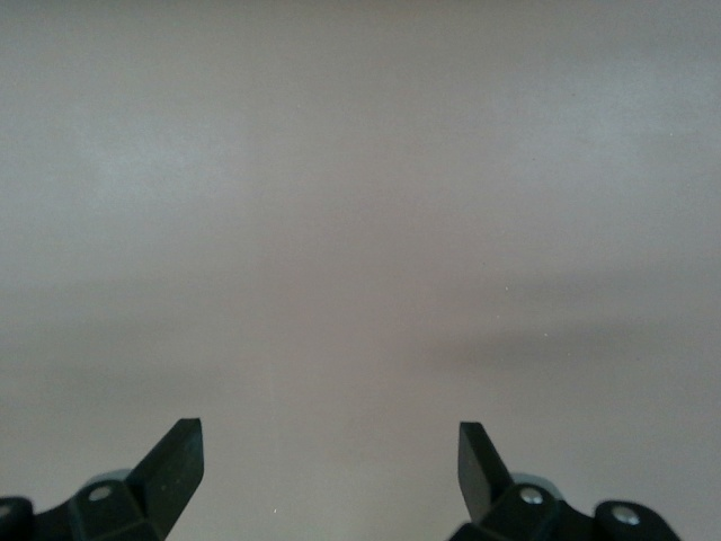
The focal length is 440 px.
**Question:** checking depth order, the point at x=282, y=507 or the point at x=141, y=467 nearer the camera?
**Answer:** point at x=141, y=467

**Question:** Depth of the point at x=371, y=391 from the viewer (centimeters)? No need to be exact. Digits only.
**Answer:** 56

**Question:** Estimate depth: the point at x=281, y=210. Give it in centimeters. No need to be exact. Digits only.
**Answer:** 52

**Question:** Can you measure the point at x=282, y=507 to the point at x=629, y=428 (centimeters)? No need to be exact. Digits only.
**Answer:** 48

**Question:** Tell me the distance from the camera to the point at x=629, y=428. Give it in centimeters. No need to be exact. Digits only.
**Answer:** 57

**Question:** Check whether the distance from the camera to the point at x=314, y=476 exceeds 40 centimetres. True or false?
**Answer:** true

